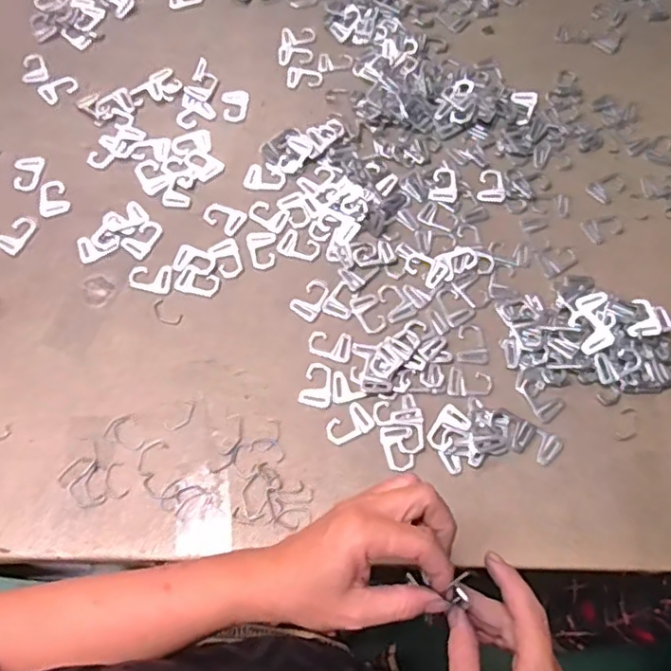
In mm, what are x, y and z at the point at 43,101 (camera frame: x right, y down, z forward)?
(-344, -274, 751)

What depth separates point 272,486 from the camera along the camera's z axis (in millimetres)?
539

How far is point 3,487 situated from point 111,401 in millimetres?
115

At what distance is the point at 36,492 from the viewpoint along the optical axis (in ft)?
1.78

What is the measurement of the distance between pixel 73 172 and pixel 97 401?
0.933ft

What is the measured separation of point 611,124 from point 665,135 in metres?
0.06

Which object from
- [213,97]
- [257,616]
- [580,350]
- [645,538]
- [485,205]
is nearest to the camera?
[257,616]

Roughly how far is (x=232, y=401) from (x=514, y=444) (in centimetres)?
26.4

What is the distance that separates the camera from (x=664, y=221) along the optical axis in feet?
2.13

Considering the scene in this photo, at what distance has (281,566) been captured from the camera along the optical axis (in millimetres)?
358

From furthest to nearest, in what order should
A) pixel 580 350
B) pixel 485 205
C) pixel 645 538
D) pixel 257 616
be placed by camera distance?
1. pixel 485 205
2. pixel 580 350
3. pixel 645 538
4. pixel 257 616

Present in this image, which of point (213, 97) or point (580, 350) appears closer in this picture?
point (580, 350)

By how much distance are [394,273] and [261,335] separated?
0.15 metres

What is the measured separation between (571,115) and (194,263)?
0.47 metres

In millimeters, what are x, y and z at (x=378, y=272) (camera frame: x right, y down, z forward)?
(46, -64, 629)

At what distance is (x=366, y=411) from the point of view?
564mm

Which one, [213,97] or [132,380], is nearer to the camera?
[132,380]

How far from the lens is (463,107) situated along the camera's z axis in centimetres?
71.3

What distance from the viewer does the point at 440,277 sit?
2.044ft

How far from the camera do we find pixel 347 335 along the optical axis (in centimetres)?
59.9

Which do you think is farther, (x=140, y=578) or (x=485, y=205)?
(x=485, y=205)

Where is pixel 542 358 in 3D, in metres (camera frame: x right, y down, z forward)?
(0.201, 0.023, 0.576)

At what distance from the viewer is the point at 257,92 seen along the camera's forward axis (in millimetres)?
749
